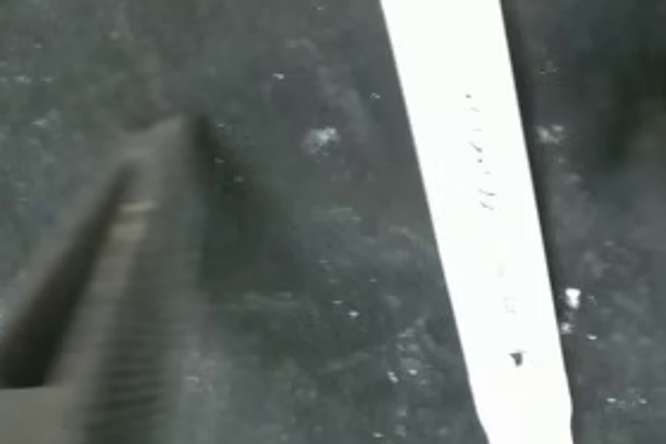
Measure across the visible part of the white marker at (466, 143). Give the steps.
Actual size ≈ 1.7 cm
Endpoints: (419, 153), (522, 133)
Size in pixels = √((522 − 419)² + (153 − 133)²) = 105 px
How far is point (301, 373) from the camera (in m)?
0.14
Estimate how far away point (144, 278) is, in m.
0.10
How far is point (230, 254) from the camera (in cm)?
13.0
